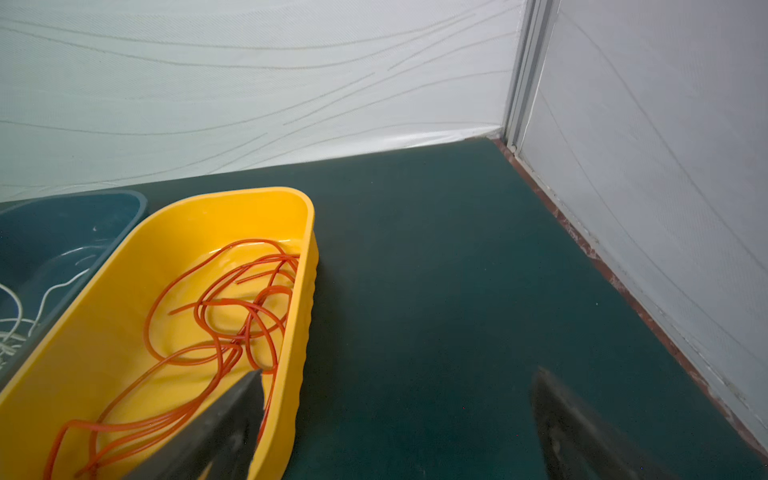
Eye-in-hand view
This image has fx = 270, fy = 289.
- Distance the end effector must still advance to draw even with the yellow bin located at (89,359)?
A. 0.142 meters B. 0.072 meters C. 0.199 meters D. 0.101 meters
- B
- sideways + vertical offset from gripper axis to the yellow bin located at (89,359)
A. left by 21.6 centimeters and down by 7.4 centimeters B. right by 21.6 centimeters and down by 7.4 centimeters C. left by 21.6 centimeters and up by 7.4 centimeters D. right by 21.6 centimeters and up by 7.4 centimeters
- A
